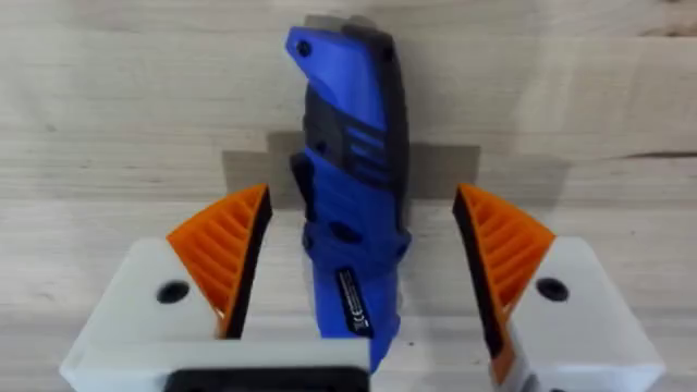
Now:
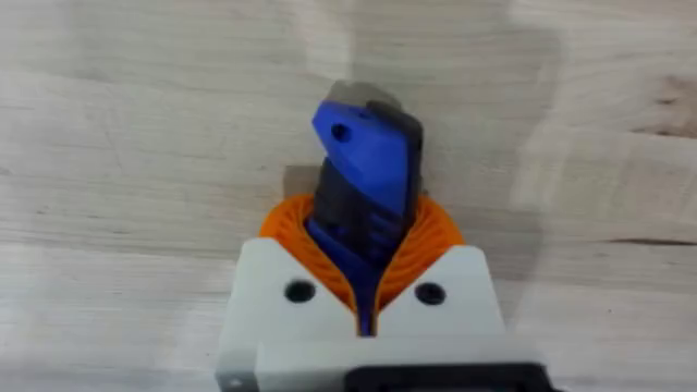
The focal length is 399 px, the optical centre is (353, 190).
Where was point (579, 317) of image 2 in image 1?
[604, 242]
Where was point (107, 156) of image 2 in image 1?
[138, 105]
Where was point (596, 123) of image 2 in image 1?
[600, 31]
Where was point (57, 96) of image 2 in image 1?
[90, 50]
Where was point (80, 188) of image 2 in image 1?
[116, 140]
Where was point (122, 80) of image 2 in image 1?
[146, 29]
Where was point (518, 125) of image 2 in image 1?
[522, 40]
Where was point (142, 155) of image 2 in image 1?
[169, 102]
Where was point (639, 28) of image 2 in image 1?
out of view
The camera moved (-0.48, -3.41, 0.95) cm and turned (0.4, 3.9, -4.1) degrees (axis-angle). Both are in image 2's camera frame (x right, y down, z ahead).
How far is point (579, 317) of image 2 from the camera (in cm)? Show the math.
Same point in image 1: (604, 242)
Lens distortion: small
With the camera's turn undone = (604, 242) rotated by (-0.4, -3.9, 4.1) degrees = (564, 259)
Shift in y = 259 - 317 = -58 px
Pixels from centre = 259 - 190 = 69 px
Depth = (focal length · move down - pixels from centre · move ahead) / shift = (399 · (-3.41) - 69 · 0.95) / (-58) = (-1360.59 - 65.55) / (-58) = -1426.14 / (-58) = 24.6 cm
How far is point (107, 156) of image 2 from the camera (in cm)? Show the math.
Same point in image 1: (138, 105)
Lens distortion: small
With the camera's turn undone = (138, 105) rotated by (-0.4, -3.9, 4.1) degrees = (109, 88)
Shift in y = 88 - 156 = -68 px
Pixels from centre = 88 - 190 = -102 px
Depth = (focal length · move down - pixels from centre · move ahead) / shift = (399 · (-3.41) - (-102) · 0.95) / (-68) = (-1360.59 - (-96.9)) / (-68) = -1263.69 / (-68) = 18.6 cm
